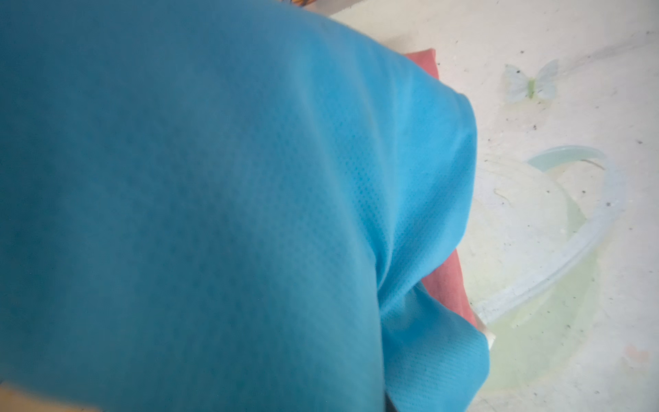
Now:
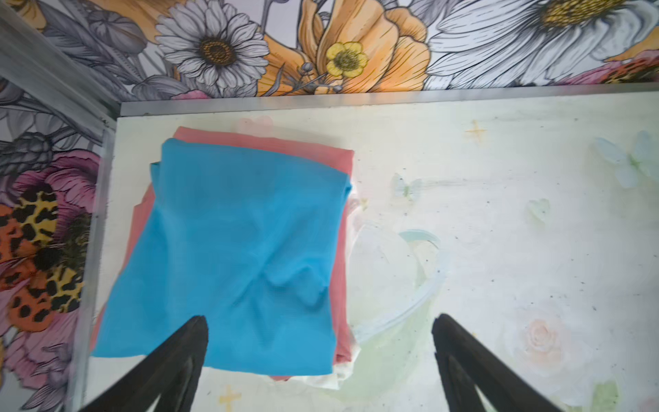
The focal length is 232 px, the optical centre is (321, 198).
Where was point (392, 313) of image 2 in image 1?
[532, 278]
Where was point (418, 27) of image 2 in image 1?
out of view
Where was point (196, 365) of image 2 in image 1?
on the gripper
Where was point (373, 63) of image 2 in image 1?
out of view
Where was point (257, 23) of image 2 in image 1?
out of view
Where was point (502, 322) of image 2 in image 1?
out of view
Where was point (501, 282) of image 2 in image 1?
out of view
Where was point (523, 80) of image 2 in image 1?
out of view
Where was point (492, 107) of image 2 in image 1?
out of view
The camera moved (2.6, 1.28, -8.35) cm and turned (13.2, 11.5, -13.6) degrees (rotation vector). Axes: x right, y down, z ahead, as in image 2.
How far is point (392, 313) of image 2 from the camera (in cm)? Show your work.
Match in image 1: (532, 278)
Lens distortion: small, but non-square pixels can throw off triangulation
Depth ~ 28.6 cm
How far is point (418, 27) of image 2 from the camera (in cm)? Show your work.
Match in image 1: out of view, so can't triangulate
Depth ~ 28.5 cm
